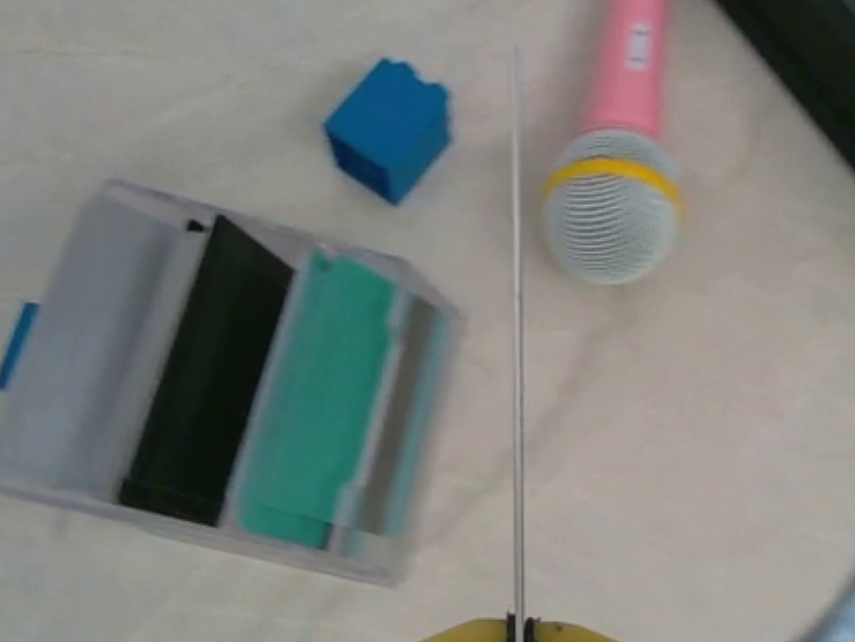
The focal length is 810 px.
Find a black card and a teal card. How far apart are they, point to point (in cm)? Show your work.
Black card: pixel (205, 375), depth ≈ 24.6 cm
Teal card: pixel (316, 409), depth ≈ 25.8 cm
Gap across the image ≈ 3.3 cm
Depth gap = 25.8 − 24.6 = 1.2 cm
Total distance = √(gap across the image² + depth gap²) = √(3.3² + 1.2²) = 3.5 cm
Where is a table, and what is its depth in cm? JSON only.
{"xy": [735, 387], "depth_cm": 31.0}
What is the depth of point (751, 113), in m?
0.34
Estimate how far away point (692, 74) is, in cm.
34.7
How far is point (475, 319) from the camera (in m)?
0.31
